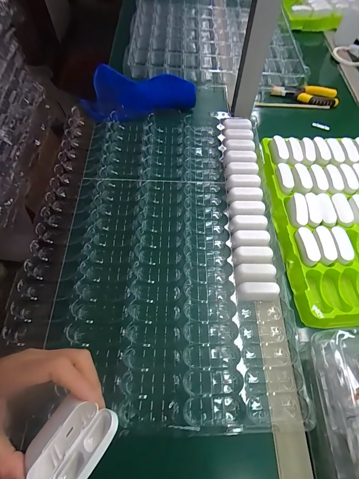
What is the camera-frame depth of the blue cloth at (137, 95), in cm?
54.2
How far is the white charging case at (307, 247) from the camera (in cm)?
39.8
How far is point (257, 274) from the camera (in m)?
0.371
